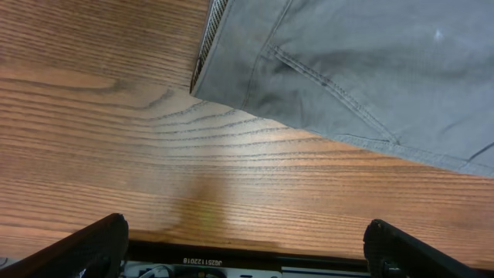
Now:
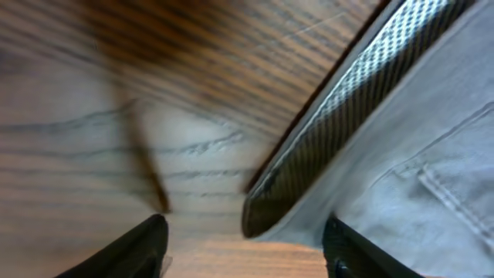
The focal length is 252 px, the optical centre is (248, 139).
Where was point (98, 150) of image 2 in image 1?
[196, 119]
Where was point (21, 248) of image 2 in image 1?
[169, 173]
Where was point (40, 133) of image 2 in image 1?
[177, 116]
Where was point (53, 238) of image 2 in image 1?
[181, 166]
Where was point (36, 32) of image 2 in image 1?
[177, 82]
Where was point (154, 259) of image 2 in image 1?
on the gripper
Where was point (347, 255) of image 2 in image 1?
on the gripper
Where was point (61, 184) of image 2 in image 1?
[183, 137]
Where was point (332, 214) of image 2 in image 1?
on the gripper
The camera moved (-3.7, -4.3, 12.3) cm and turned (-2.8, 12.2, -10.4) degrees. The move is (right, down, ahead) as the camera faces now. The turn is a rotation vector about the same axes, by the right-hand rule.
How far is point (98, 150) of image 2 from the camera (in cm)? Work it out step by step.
In image 1: (196, 119)
Lens distortion: small
Corrected for the turn = (196, 119) rotated by (2.8, -12.2, 10.4) degrees = (142, 90)
Shift in y = 90 − 150 = -60 px
Pixels from centre = 90 − 139 = -49 px
Depth = (focal length × move down − pixels from centre × move ahead) ÷ shift = (252 × (-4.3) − (-49) × 12.3) ÷ (-60) = (-1083.6 − (-602.7)) ÷ (-60) = -480.9 ÷ (-60) = 8.0 cm
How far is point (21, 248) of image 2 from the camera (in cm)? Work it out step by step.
In image 1: (169, 173)
Lens distortion: small
Corrected for the turn = (169, 173) rotated by (2.8, -12.2, 10.4) degrees = (101, 142)
Shift in y = 142 − 248 = -106 px
Pixels from centre = 142 − 139 = 3 px
Depth = (focal length × move down − pixels from centre × move ahead) ÷ shift = (252 × (-4.3) − 3 × 12.3) ÷ (-106) = (-1083.6 − 36.9) ÷ (-106) = -1120.5 ÷ (-106) = 10.6 cm
